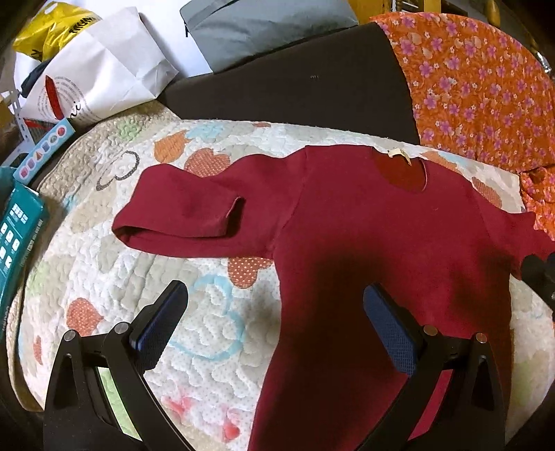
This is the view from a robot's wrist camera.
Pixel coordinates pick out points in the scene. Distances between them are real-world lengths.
Give me the direct distance from pixel (215, 365) to pixel (194, 368). Answer in a sentence. The segment joining pixel (215, 365) and pixel (194, 368) has a length of 2.2cm.
Looking at this photo, what's the depth of pixel (245, 131)? Tell me briefly. The estimated depth of pixel (245, 131) from the camera is 39.3cm.
From this vantage point, how far off is pixel (194, 368)? Answer in a sentence. From where the picture was taken, pixel (194, 368) is about 16.5cm away.
Can you tell how far pixel (113, 210) is from the camera? Tell me briefly. Measured from the camera, pixel (113, 210) is 28.3cm away.
Could you estimate how far pixel (257, 356) is from the camera? Tell me briefly. The range from the camera to pixel (257, 356) is 17.7cm.
Which has the larger depth value, pixel (215, 365) or pixel (165, 214)? Answer in a sentence. Of pixel (215, 365) and pixel (165, 214), the one farther from the camera is pixel (165, 214).
Checking: how far is pixel (124, 200) from my camera right now? Tell me briefly. Pixel (124, 200) is at a depth of 29.5cm.
